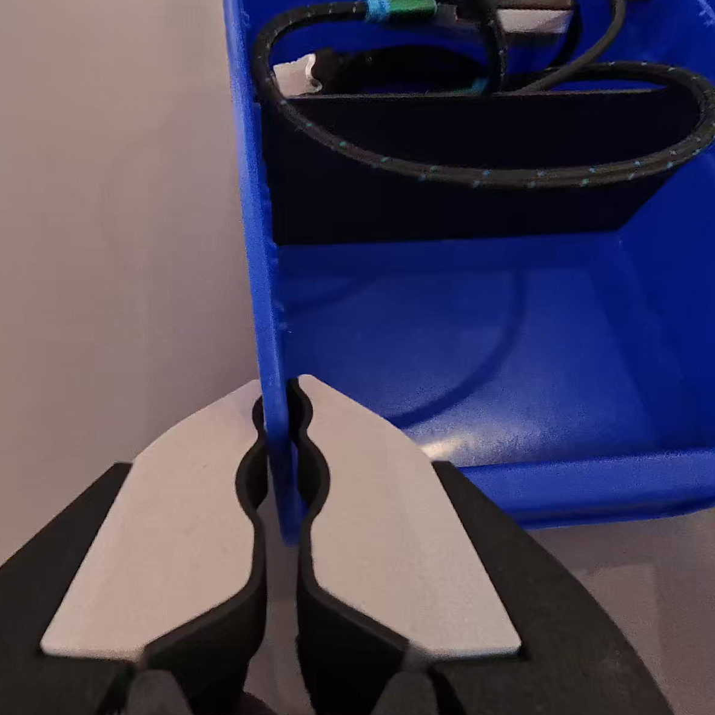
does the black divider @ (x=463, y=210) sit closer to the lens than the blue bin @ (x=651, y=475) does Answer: no
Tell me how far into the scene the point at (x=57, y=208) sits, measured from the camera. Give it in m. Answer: The point at (x=57, y=208) sits about 0.244m away.
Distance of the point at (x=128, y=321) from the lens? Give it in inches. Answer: Its depth is about 8.6in.
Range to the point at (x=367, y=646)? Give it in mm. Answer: 62mm, roughly.
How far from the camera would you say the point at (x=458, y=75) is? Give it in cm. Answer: About 27.6cm.
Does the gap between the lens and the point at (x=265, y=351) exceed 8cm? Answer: yes
